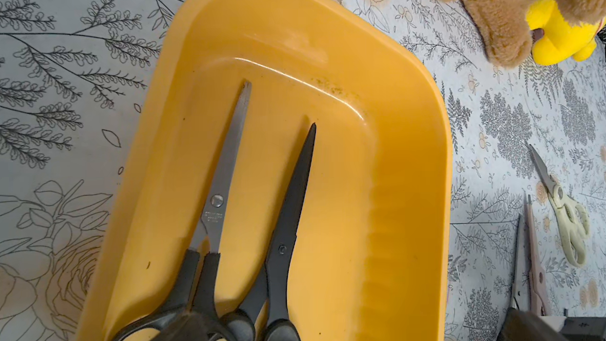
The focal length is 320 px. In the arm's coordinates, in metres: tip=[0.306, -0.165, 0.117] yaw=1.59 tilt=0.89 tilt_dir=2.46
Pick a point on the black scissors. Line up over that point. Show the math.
Black scissors: at (208, 229)
Spot straight below the gripper: (231, 271)
Error right in the picture ≈ -0.015 m
Error up in the picture ≈ 0.022 m
Picture right, in the arm's axes = (cos(yaw), sin(yaw)) = (cos(1.59), sin(1.59)) = (-0.019, 1.000)
Picture up, in the arm's axes = (-sin(yaw), cos(yaw)) = (-1.000, -0.019)
Move = error right * picture right + error up * picture up = -0.015 * (-0.019, 1.000) + 0.022 * (-1.000, -0.019) = (-0.022, -0.015) m
New position = tip + move = (0.306, -0.165) + (-0.022, -0.015) = (0.284, -0.180) m
Length of the move = sqrt((-0.022)^2 + (-0.015)^2) = 0.027 m
Already lined up (within 0.02 m)? 0.027 >= 0.02, so no
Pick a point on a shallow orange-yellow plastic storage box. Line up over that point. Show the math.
Shallow orange-yellow plastic storage box: at (256, 28)
Spot straight below the gripper: (231, 271)
Error right in the picture ≈ -0.004 m
Error up in the picture ≈ 0.120 m
Picture right, in the arm's axes = (cos(yaw), sin(yaw)) = (cos(1.59), sin(1.59)) = (-0.019, 1.000)
Picture up, in the arm's axes = (-sin(yaw), cos(yaw)) = (-1.000, -0.019)
Move = error right * picture right + error up * picture up = -0.004 * (-0.019, 1.000) + 0.120 * (-1.000, -0.019) = (-0.120, -0.006) m
New position = tip + move = (0.306, -0.165) + (-0.120, -0.006) = (0.186, -0.171) m
Length of the move = sqrt((-0.120)^2 + (-0.006)^2) = 0.120 m
Already lined up (within 0.02 m)? 0.120 >= 0.02, so no
